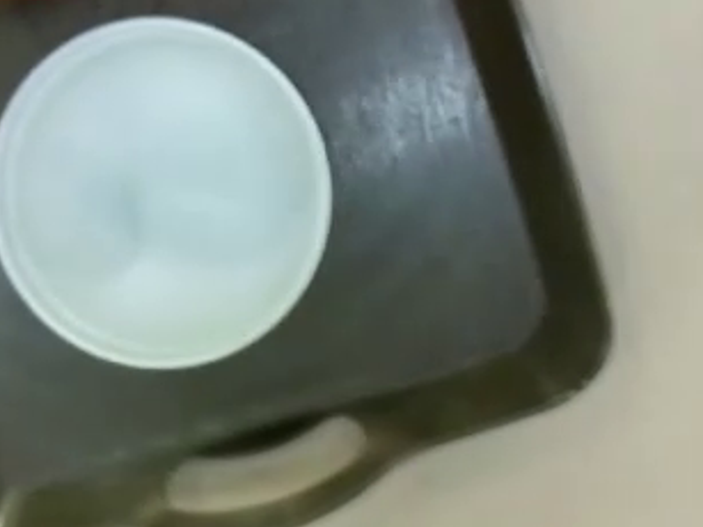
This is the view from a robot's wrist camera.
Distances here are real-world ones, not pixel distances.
the point at (83, 260) to the point at (566, 347) dist:
18.2 centimeters
camera range to the point at (149, 156):
30.1 centimeters
the point at (566, 347) z-depth:
30.5 centimeters
